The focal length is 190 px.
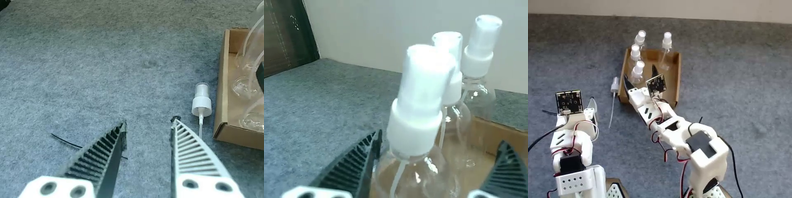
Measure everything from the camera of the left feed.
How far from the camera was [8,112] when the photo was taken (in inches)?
11.09

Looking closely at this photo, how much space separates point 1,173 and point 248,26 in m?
0.428

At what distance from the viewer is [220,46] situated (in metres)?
0.299

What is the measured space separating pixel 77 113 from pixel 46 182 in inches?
7.54

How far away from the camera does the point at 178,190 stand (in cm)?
7.2

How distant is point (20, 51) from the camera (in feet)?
1.197

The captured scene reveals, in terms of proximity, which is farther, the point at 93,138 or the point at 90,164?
the point at 93,138

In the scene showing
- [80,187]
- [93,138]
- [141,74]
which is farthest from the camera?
[141,74]

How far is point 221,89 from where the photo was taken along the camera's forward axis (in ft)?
0.712

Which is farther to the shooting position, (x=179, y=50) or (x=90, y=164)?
(x=179, y=50)

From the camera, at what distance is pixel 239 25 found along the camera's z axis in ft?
1.053

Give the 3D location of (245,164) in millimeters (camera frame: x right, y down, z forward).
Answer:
(120, 69, 197)

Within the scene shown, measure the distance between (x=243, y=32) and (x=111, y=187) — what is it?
0.262 meters

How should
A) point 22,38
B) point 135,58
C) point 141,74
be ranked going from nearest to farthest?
point 141,74 < point 135,58 < point 22,38

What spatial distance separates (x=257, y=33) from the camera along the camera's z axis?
0.741 ft

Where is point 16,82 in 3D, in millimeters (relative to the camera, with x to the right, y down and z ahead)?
(-194, -27, 316)

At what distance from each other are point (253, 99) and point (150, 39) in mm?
188

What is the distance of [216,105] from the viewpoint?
23.1 cm

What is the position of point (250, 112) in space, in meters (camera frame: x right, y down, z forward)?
(0.144, 0.017, 0.226)

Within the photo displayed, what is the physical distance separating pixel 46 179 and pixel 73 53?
29.5 centimetres

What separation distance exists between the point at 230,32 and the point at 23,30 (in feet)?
1.320

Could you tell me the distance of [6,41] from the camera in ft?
1.282

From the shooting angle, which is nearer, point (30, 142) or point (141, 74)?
point (30, 142)
